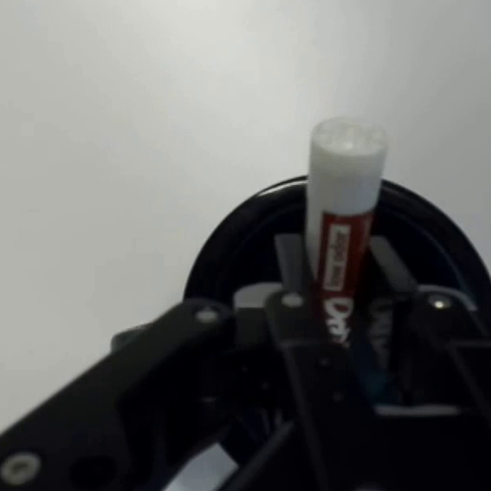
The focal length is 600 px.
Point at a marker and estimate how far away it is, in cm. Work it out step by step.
Location: (348, 141)
Opposite edges: (306, 224), (368, 235)
Span in the image = sqrt((368 - 306)^2 + (235 - 224)^2) = 63 px
Actual span ≈ 1.6 cm
Distance = focal length * actual span / span in the image = 600 * 1.6 / 63 = 15.2 cm
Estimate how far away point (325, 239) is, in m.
0.154
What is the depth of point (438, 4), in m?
0.297
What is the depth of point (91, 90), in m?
0.297
